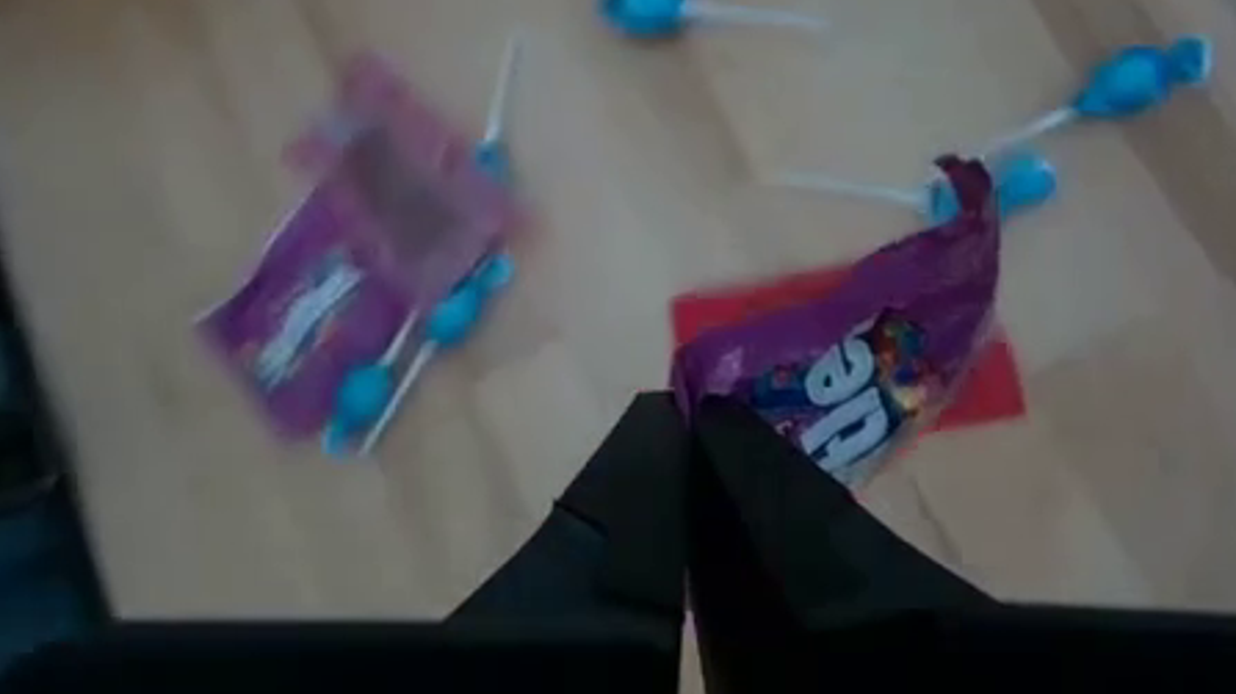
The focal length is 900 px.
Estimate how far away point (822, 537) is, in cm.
6.8
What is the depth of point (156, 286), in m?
0.409
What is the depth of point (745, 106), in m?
0.334
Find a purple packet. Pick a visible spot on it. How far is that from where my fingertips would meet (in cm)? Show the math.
Where the fingertips would meet: pixel (662, 426), depth ≈ 10.9 cm
Purple packet: pixel (316, 311), depth ≈ 37.0 cm
Ahead = object depth − fingertip depth = 37.0 − 10.9 = 26.1 cm
Right of the fingertips ≈ -11.7 cm
Down from the fingertips ≈ -0.3 cm
Distance = √(ahead² + right² + down²) = √(26.1² + (-11.7)² + (-0.3)²) = 28.6 cm
